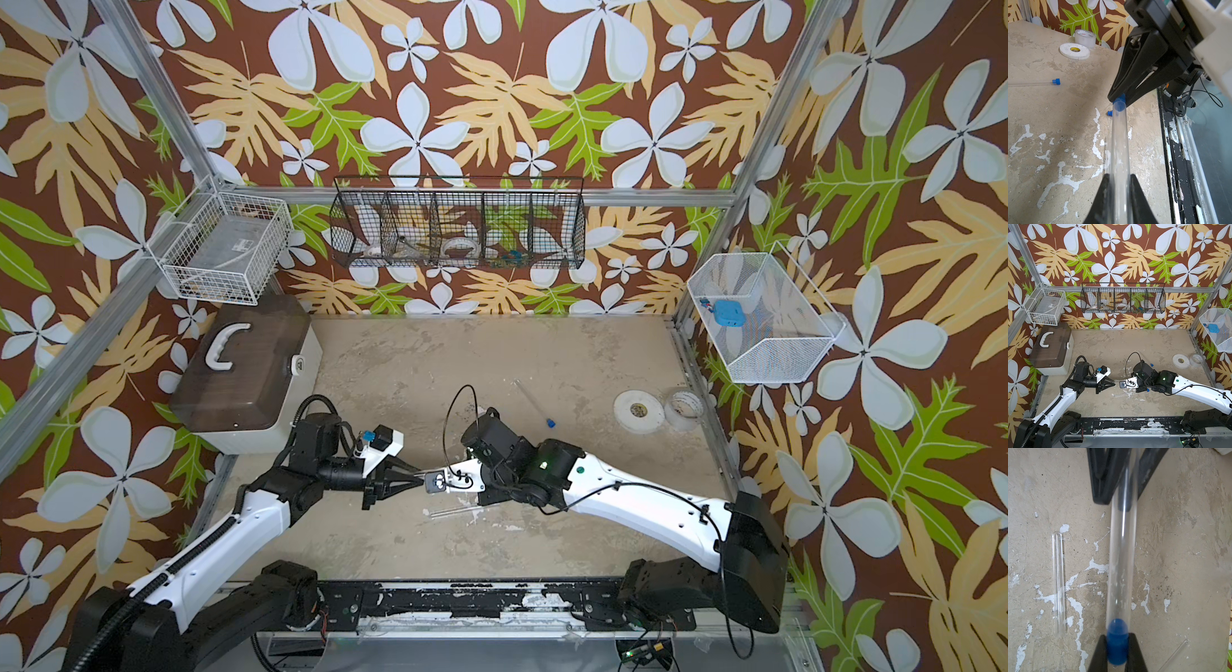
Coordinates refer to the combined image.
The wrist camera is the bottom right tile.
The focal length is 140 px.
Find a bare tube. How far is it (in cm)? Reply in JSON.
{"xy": [1058, 583], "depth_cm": 21.8}
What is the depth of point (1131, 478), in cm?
7.6
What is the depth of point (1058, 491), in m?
0.222
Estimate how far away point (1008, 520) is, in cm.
19.2
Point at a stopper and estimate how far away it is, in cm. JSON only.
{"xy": [1116, 639], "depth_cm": 8.2}
